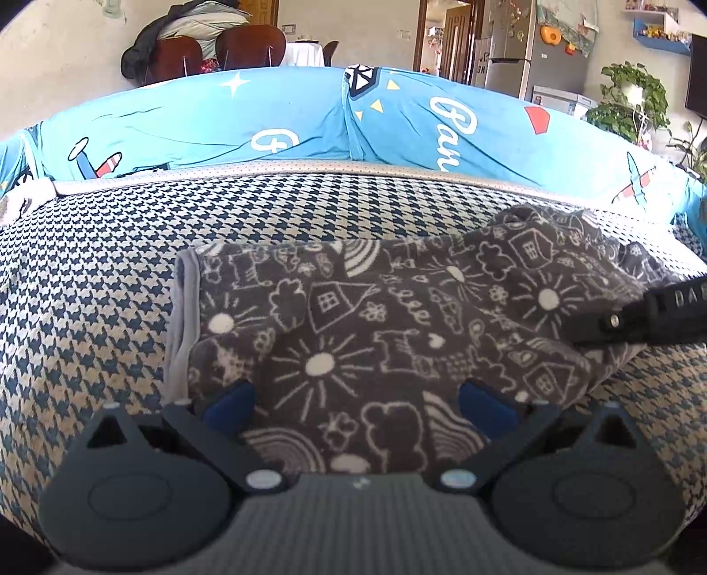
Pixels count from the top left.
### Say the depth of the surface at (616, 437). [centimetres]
6.8

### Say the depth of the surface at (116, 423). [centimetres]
7.0

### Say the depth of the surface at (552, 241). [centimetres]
26.1

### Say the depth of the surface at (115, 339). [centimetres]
20.1

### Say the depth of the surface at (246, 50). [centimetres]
119.9

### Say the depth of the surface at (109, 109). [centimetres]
39.9

